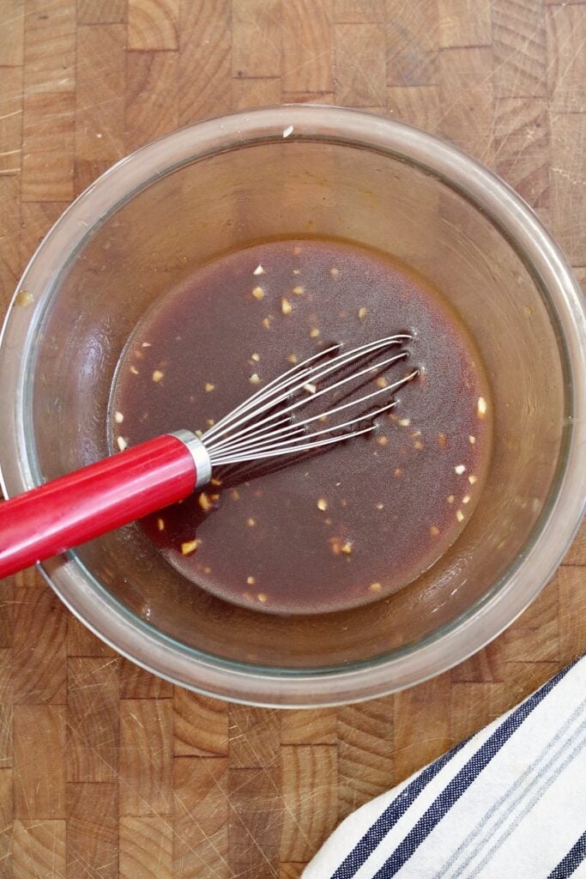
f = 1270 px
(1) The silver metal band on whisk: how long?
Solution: 0.8 inches
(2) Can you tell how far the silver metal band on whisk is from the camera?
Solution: 18.3 inches
